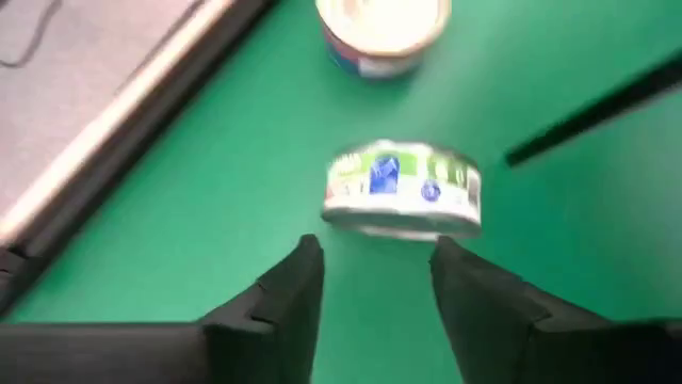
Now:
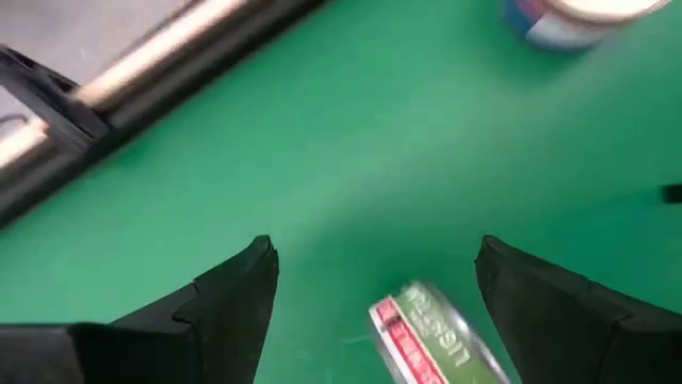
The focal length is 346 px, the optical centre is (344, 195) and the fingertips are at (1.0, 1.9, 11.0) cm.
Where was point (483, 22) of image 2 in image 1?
[327, 74]
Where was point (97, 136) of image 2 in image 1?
[14, 270]
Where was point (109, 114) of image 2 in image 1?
[22, 248]
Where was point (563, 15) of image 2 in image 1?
[377, 58]
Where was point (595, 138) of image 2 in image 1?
[442, 136]
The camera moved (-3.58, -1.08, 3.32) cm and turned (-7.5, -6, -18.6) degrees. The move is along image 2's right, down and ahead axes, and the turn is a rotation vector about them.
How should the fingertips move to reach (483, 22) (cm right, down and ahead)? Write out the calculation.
In image 1: (327, 74)
Lens distortion: small
Without the rotation = (327, 74) rotated by (7.5, 6, 18.6) degrees = (412, 27)
Disparity in x = 412 - 483 = -71 px
Pixels from centre = 412 - 344 = 68 px
Depth = (focal length · move right - pixels from centre · move ahead) / disparity = (346 · (-3.58) - 68 · 3.32) / (-71) = (-1238.68 - 225.76) / (-71) = -1464.44 / (-71) = 20.6 cm
Right of the camera = (x - centre x) · depth / focal length = (483 - 344) · 20.6 / 346 = 8.3 cm
Down from the camera = (y - centre y) · depth / focal length = (22 - 195) · 20.6 / 346 = -10.3 cm
Offset = (right, down, depth) - fingertips = (8.3, -10.3, 20.6) - (1.0, 1.9, 11.0) = (7.3, -12.2, 9.6) cm
Is that point where the fingertips would close? no
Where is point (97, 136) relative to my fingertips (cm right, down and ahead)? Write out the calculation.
In image 1: (14, 270)
Lens distortion: small
Without the rotation = (14, 270) rotated by (7.5, 6, 18.6) degrees = (78, 127)
Disparity in x = 78 - 97 = -19 px
Pixels from centre = 78 - 344 = -266 px
Depth = (focal length · move right - pixels from centre · move ahead) / disparity = (346 · (-3.58) - (-266) · 3.32) / (-19) = (-1238.68 - (-883.12)) / (-19) = -355.56 / (-19) = 18.7 cm
Right of the camera ≈ -13.5 cm
Down from the camera ≈ -3.3 cm
Offset = (right, down, depth) - fingertips = (-13.5, -3.3, 18.7) - (1.0, 1.9, 11.0) = (-14.5, -5.2, 7.7) cm
Is that point where the fingertips would close? no
